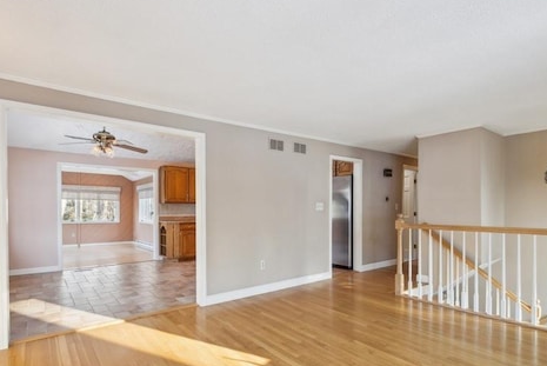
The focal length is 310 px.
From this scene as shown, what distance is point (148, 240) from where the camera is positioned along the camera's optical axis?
9760 mm

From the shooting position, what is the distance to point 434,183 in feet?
16.9

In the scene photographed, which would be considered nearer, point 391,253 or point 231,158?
point 231,158

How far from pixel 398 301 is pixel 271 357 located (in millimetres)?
2249

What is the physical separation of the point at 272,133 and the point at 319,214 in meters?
1.58

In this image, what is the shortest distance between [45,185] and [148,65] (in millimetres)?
4820

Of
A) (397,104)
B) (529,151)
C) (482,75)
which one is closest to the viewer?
(482,75)

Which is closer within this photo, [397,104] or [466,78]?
[466,78]

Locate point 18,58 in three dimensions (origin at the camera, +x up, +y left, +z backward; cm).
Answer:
(97, 200, -237)

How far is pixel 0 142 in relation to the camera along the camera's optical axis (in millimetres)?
2573

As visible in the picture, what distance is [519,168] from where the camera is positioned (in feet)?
17.5

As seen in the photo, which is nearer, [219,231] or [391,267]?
[219,231]

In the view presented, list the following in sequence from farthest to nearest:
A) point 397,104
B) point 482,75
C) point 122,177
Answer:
point 122,177, point 397,104, point 482,75

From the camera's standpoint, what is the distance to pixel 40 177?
18.9 feet

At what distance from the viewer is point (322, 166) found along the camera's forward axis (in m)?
5.30

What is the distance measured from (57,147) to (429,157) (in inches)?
265

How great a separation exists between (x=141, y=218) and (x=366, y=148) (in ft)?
25.7

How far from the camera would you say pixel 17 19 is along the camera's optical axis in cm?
190

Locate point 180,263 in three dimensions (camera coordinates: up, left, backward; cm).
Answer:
(-183, 213, -679)

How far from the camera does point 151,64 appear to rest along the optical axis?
100 inches

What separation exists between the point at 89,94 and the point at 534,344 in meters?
4.78

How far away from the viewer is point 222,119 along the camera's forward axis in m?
4.10

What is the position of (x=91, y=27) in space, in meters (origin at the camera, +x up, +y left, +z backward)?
(1.00, 1.19, -2.02)
